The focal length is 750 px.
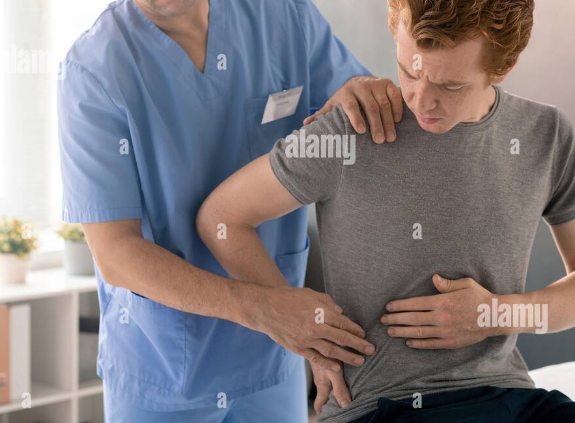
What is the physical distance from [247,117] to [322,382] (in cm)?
51

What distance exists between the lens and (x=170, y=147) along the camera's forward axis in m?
1.36

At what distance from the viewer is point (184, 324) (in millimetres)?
1443

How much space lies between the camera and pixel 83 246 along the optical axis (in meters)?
3.05

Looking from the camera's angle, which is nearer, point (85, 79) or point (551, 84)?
point (85, 79)

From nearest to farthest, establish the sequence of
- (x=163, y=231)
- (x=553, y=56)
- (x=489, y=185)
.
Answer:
(x=489, y=185), (x=163, y=231), (x=553, y=56)

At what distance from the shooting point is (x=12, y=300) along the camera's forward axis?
8.99 feet

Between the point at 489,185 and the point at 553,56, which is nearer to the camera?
the point at 489,185

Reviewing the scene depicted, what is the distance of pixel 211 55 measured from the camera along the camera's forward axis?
142 centimetres

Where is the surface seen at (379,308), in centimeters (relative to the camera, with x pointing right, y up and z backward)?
(15, -16, -121)

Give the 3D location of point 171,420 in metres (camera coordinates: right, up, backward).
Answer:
(-0.22, -0.40, -1.48)

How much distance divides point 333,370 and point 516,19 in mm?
609

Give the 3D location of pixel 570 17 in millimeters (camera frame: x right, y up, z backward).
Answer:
(1009, 692, -2601)

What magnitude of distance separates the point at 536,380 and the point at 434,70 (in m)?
1.19

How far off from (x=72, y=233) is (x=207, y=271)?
6.15 feet

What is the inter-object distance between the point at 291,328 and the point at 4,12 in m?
2.40

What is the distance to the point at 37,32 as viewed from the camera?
122 inches

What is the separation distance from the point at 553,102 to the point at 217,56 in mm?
1689

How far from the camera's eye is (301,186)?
1177mm

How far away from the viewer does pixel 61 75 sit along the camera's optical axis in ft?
4.49

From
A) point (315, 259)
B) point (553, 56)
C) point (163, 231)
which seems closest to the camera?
point (163, 231)

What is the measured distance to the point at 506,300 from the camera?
118 centimetres

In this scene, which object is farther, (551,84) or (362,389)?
(551,84)
